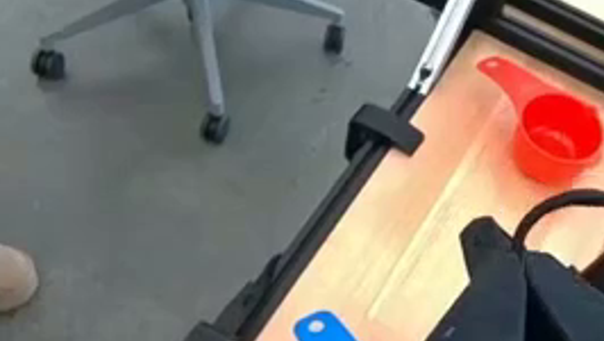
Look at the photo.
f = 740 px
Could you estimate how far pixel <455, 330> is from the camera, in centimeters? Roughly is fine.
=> 8 cm.
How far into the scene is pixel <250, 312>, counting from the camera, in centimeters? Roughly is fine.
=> 53 cm.
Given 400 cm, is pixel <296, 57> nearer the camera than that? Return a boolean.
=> True
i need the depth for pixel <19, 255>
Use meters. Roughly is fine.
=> 1.42 m.
